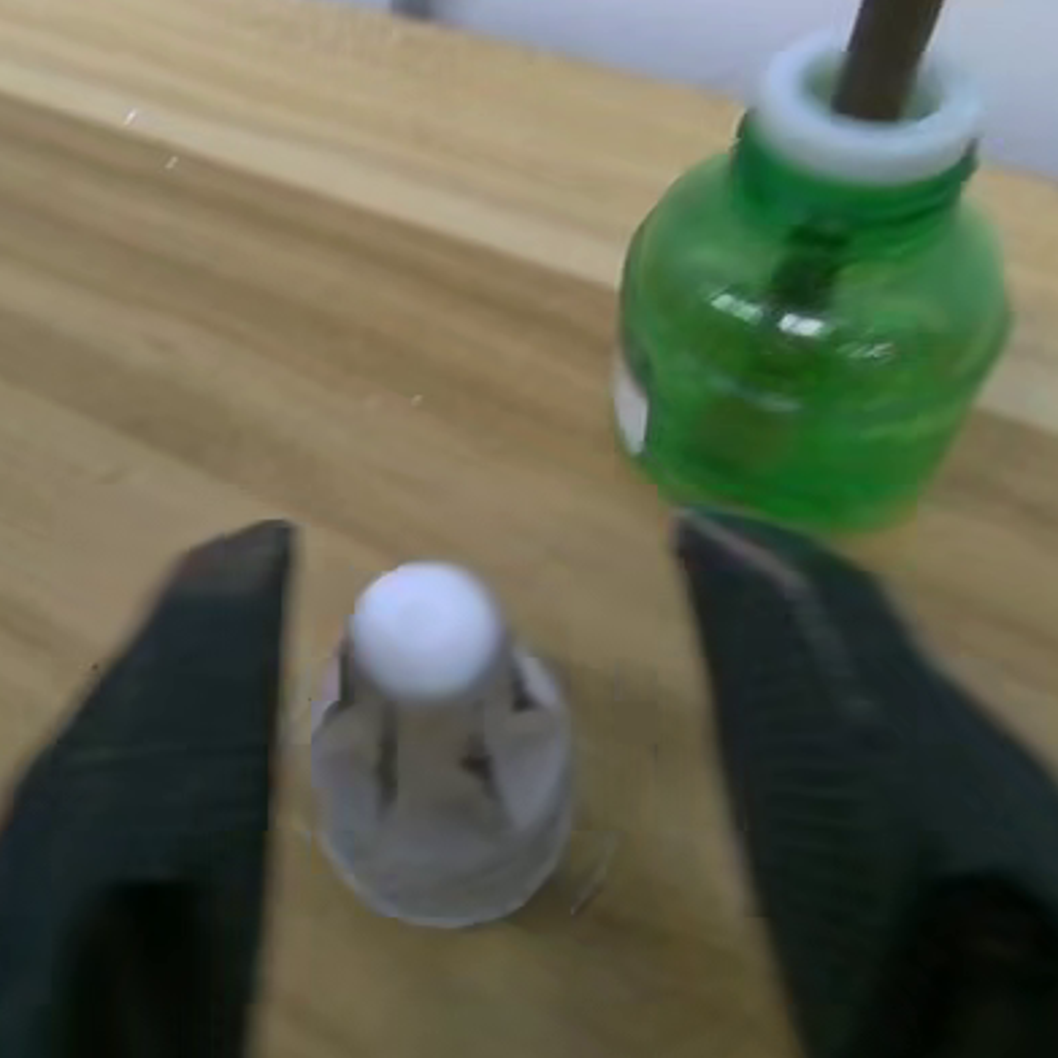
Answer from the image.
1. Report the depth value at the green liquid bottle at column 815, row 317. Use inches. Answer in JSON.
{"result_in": 4.4}
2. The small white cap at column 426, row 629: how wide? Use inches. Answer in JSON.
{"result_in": 0.5}
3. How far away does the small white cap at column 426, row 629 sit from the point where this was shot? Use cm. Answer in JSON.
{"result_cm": 8.9}
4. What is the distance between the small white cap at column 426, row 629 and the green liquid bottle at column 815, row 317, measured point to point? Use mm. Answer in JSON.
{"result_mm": 57}
